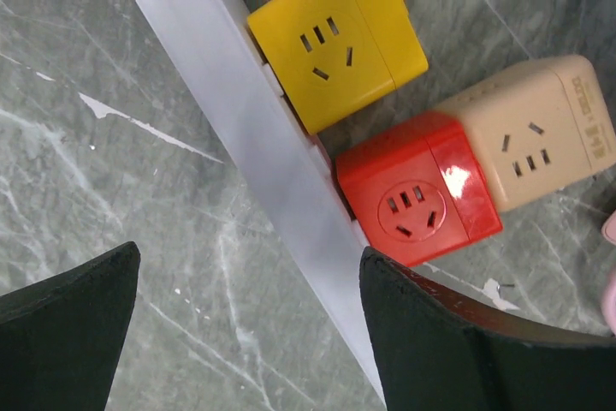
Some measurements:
Q1. A puck slides from the red cube plug seen at (412, 181) horizontally toward the right border of the image. Will it go over the image's central vertical line?
A1. No.

Q2. Would pushing the red cube plug seen at (412, 181) toward the gripper mean moving it leftward in the camera's view?
A2. Yes.

